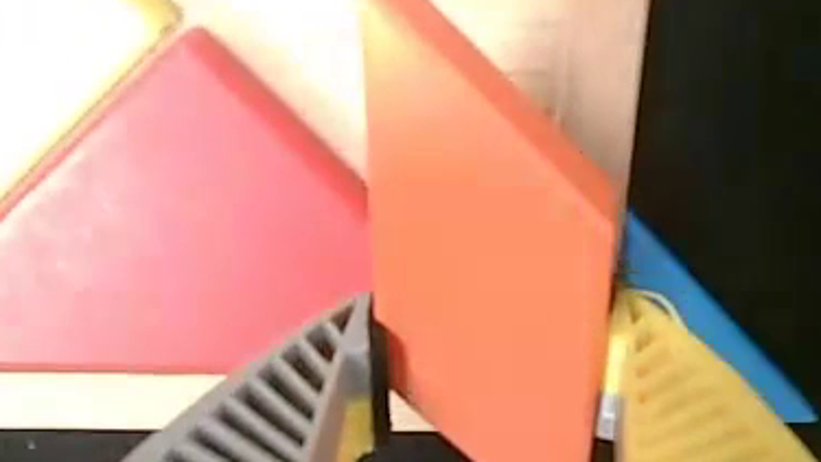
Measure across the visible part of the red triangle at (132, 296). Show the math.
Actual span ≈ 3.6 cm
Edge pixels: (21, 185), (207, 371)
Span in the image = √((207 - 21)² + (371 - 185)²) = 263 px
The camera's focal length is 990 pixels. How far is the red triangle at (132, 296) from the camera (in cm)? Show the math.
Distance = focal length × actual span / span in the image = 990 × 3.6 / 263 = 13.6 cm
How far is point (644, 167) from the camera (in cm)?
14.5
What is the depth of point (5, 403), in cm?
14.4
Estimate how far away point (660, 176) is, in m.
0.146
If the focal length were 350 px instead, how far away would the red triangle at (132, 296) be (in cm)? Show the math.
Distance = focal length × actual span / span in the image = 350 × 3.6 / 263 = 4.8 cm
